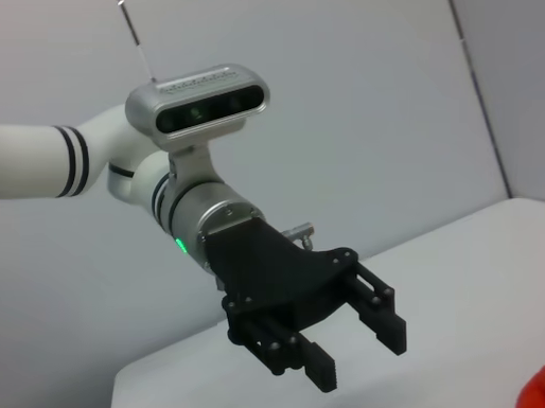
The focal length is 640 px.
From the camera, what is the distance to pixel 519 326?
571 mm

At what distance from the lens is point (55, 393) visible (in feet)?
2.729

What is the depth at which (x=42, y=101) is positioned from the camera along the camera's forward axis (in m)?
0.767

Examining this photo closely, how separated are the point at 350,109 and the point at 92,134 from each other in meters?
0.426

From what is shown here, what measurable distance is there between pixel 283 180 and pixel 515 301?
34.4 centimetres

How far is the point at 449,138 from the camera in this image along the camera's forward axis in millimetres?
895

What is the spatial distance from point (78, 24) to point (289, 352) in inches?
21.37

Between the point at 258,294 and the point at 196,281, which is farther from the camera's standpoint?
the point at 196,281

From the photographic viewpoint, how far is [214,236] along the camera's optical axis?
0.445 metres

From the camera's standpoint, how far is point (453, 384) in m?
0.523

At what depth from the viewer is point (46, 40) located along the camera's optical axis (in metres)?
0.757

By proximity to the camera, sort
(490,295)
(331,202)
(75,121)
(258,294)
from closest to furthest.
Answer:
(258,294)
(490,295)
(75,121)
(331,202)

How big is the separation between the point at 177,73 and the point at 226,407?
0.410 meters

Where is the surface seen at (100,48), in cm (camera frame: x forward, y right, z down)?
(77.2, -20.6, -18.6)

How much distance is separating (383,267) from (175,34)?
39.4 centimetres

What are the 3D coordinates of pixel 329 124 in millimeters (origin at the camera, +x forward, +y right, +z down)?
(856, 75, -106)

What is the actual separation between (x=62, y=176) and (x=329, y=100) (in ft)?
1.456

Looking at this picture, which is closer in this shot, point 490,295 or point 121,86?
point 490,295

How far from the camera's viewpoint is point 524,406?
1.277 ft

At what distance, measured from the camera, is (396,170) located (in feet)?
2.907

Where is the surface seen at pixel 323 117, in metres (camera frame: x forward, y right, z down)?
(0.853, 0.068, -0.115)

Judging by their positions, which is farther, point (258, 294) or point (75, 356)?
point (75, 356)

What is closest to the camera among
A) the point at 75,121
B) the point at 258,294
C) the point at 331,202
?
the point at 258,294
